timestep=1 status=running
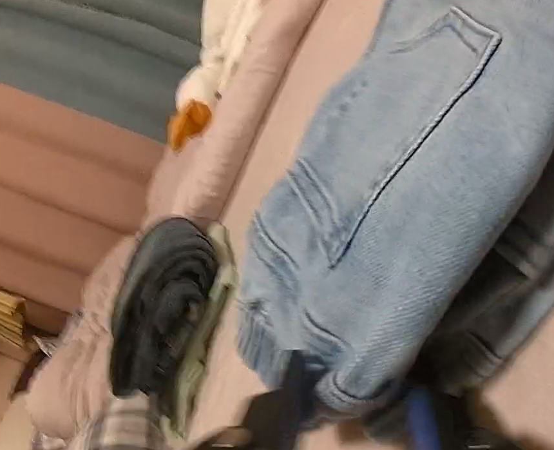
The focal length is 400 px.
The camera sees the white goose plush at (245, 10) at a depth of 71.6 centimetres.
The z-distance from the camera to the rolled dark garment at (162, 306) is 39.9 centimetres.
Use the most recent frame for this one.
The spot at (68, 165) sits 124.0 centimetres from the camera.
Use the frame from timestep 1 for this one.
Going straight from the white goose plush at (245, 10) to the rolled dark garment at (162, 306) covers 60.2 centimetres.
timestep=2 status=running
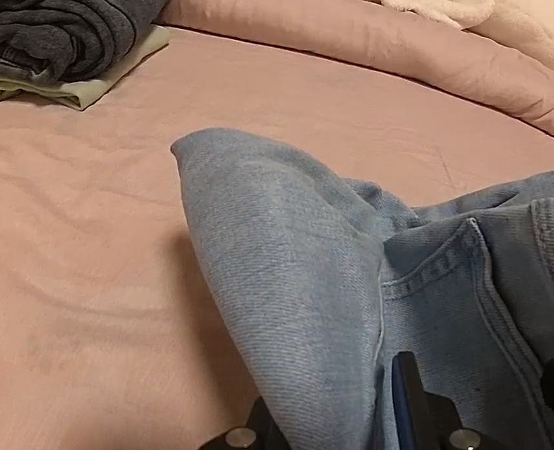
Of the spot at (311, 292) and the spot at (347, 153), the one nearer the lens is the spot at (311, 292).
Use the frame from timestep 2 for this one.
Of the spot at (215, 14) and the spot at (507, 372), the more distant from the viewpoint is the spot at (215, 14).
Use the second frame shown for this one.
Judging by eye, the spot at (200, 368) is 16.7 centimetres from the camera.
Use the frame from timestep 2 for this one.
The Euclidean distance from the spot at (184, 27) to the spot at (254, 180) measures 41.4 centimetres.
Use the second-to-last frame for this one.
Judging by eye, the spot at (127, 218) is 133.3 centimetres from the camera.
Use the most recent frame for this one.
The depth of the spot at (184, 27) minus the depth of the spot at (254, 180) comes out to 32.0 centimetres.
